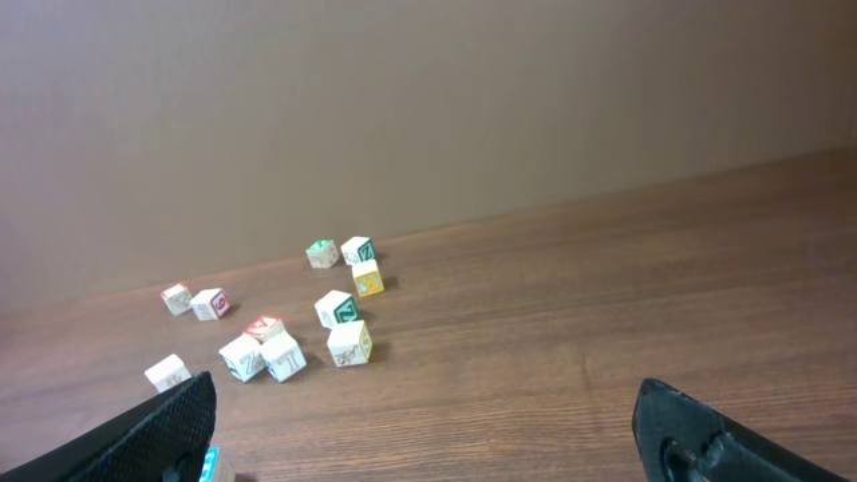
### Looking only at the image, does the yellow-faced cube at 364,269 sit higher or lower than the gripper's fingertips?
Higher.

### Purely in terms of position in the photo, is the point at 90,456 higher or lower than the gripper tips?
Lower.

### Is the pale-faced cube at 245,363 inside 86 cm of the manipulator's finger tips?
Yes.

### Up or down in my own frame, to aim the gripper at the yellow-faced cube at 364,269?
Down.

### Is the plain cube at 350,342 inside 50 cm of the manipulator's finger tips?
Yes.

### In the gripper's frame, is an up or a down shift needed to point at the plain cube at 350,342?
Down.

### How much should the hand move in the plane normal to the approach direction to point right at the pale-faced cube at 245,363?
Left 17.1 cm / down 20.6 cm.

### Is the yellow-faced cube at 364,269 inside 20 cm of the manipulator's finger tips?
No.

